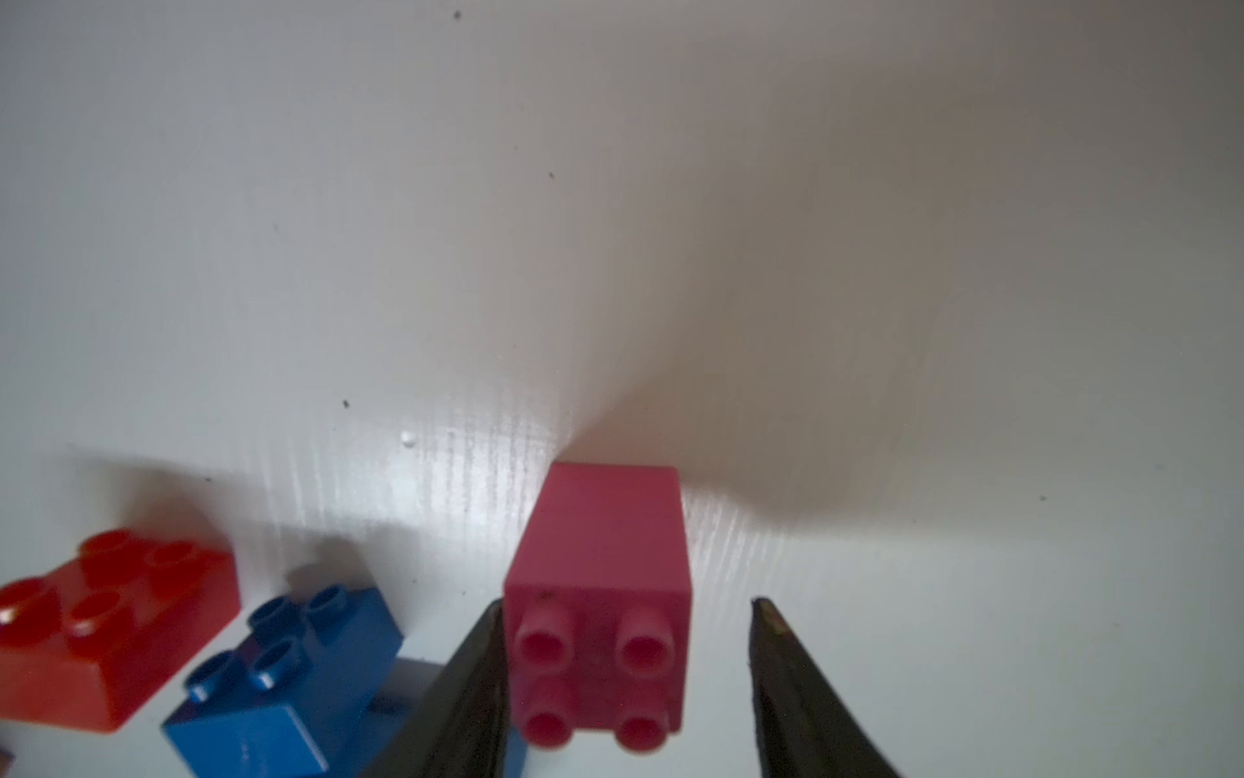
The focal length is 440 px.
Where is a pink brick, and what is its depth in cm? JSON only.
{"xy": [600, 533], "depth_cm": 8.3}
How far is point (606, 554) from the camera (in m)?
0.078
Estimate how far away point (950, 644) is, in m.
0.124
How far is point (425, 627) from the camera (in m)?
0.121
